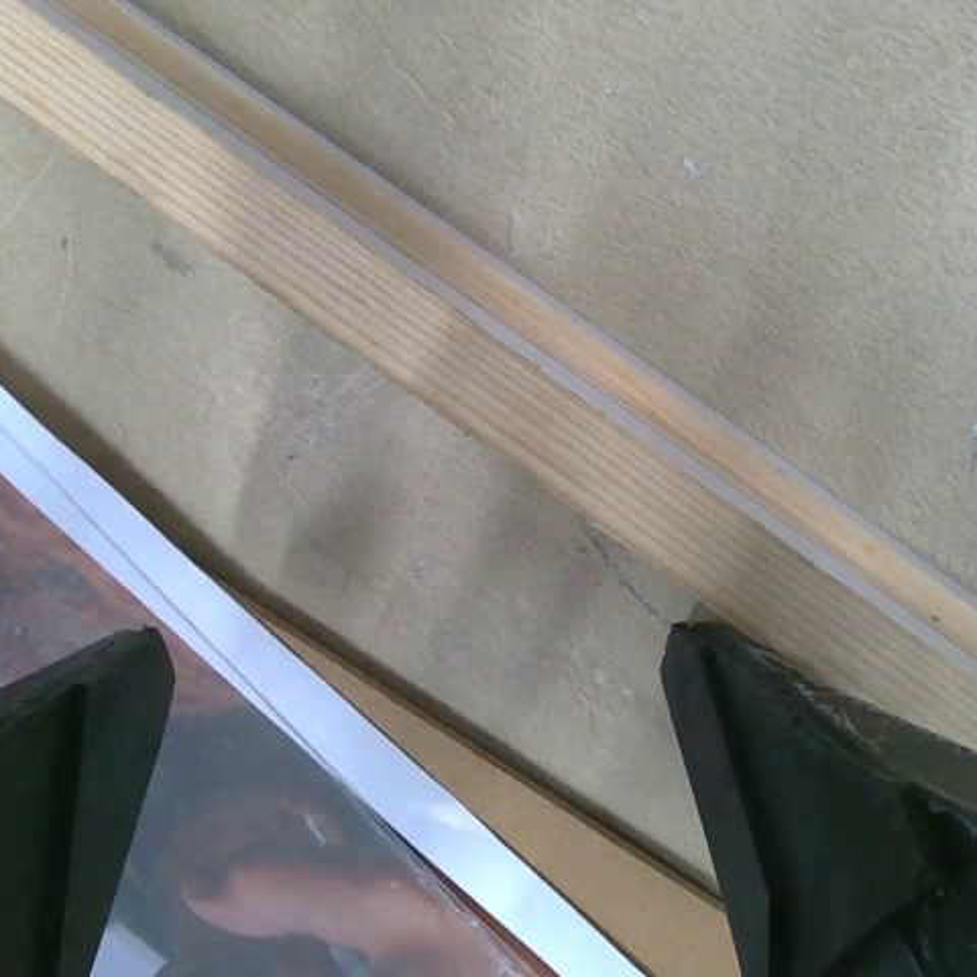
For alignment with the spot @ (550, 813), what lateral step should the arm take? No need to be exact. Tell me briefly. Approximately 2 cm right.
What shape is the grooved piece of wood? Long, straight and narrow
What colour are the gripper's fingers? The gripper's fingers are black.
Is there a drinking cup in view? No, there is no drinking cup in view.
